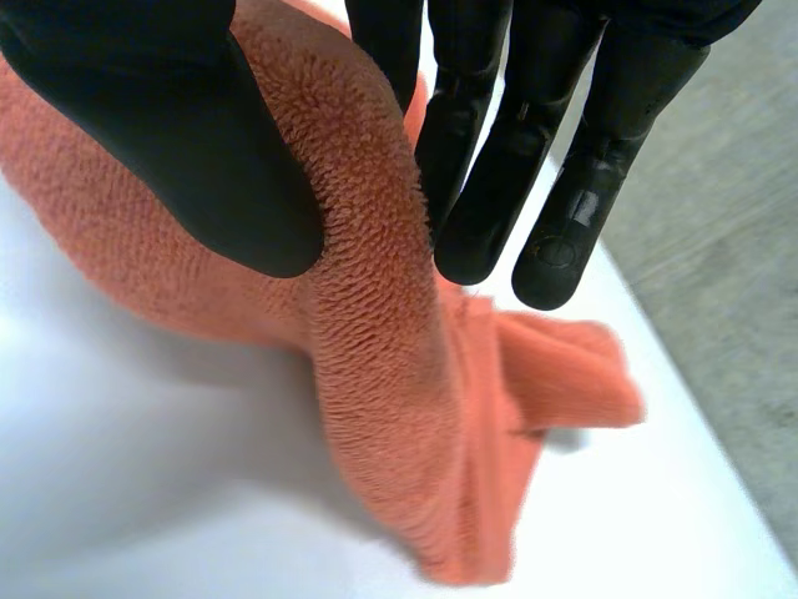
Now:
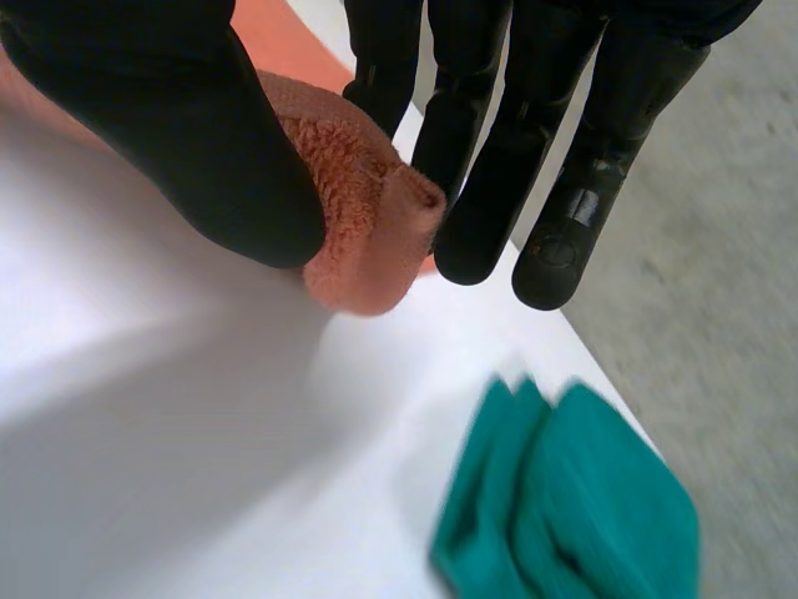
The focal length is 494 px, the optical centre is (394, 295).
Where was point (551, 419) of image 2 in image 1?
out of view
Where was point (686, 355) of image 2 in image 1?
out of view
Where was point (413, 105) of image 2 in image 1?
[661, 346]
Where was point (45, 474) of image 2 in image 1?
out of view
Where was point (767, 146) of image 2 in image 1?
out of view
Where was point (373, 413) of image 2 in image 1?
out of view
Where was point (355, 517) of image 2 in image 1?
out of view
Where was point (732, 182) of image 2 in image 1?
out of view
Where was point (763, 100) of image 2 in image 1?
out of view
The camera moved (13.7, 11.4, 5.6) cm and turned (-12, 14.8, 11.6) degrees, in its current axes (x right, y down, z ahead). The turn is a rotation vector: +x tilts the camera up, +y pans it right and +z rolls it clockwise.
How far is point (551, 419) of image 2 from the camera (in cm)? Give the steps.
In image 1: out of view, so can't triangulate
Depth ≈ 33.4 cm
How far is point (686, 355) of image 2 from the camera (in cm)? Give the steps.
In image 1: out of view, so can't triangulate
Depth ≈ 53.1 cm
